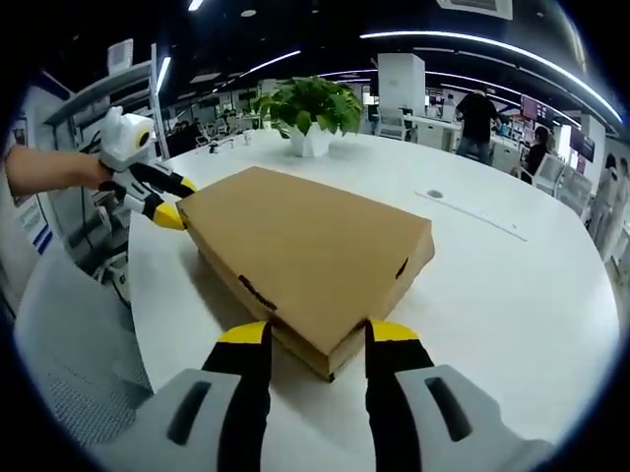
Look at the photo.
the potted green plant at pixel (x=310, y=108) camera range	0.56 m
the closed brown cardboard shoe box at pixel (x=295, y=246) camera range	0.15 m
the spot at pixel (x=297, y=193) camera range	0.21 m
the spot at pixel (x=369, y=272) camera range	0.12 m
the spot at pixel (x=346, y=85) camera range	0.56 m
